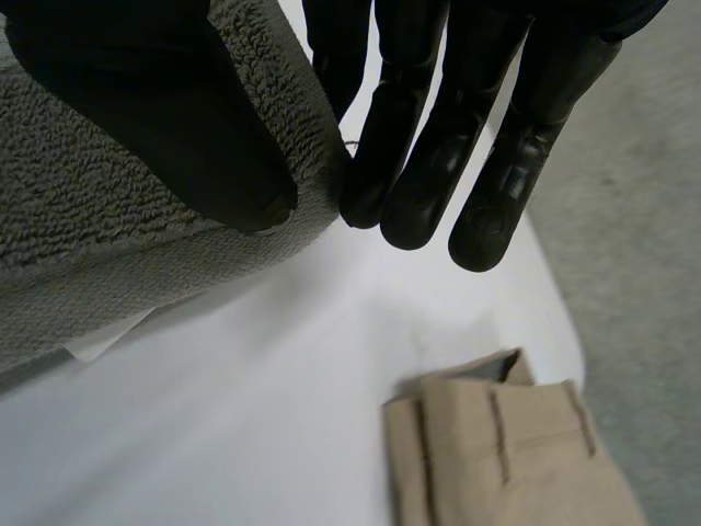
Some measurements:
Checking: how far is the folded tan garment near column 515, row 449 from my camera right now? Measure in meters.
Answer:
0.242 m.
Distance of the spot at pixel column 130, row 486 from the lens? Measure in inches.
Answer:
5.7 in.
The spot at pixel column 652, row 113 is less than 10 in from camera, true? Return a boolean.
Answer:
False
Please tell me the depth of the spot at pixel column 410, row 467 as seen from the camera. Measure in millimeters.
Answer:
226 mm.
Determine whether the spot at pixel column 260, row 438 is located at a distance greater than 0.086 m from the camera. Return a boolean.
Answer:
True
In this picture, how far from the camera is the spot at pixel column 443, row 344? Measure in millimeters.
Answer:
318 mm.
